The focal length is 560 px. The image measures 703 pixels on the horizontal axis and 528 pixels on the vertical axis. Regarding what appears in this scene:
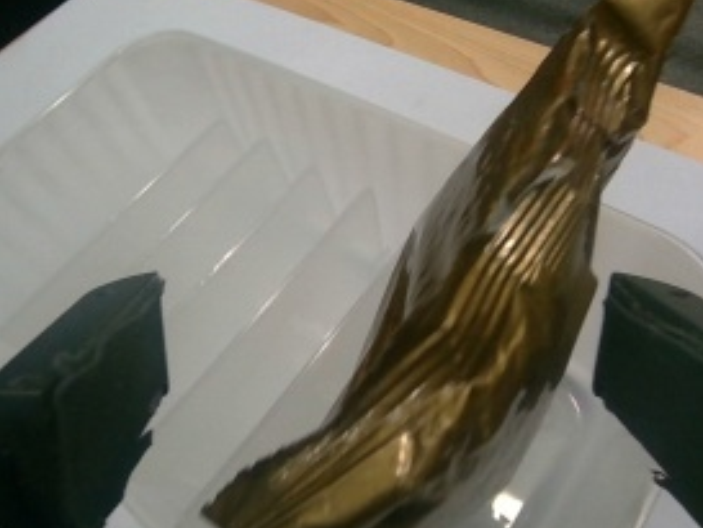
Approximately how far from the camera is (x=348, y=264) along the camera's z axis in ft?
0.71

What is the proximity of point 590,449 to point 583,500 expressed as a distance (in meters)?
0.02

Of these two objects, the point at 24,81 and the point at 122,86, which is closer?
the point at 122,86

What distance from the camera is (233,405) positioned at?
0.21 m

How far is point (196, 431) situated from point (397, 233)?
0.11m

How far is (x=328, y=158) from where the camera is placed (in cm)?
21.7

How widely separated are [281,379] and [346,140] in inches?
3.67

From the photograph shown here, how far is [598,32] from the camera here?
0.07 m

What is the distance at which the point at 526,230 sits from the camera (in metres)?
0.07

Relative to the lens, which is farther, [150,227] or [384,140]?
[150,227]

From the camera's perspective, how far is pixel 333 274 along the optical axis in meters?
0.22

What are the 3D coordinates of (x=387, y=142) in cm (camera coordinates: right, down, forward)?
(1.2, -4.1, 19.3)

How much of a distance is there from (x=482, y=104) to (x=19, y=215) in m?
0.23

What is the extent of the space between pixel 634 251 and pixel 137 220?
180 mm

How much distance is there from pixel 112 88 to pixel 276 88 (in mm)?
75

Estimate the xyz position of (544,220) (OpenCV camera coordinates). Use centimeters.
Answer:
(2.3, -0.5, 6.6)

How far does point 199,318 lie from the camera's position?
0.22 meters

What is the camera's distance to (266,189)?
236 millimetres

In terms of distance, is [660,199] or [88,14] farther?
[88,14]

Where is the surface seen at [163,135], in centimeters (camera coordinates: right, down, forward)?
(-8.6, -5.9, 25.3)

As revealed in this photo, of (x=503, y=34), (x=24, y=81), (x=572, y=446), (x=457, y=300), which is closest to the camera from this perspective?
(x=457, y=300)

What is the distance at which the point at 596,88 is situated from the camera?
7.2 cm

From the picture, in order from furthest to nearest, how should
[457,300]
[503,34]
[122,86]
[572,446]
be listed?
[503,34]
[122,86]
[572,446]
[457,300]
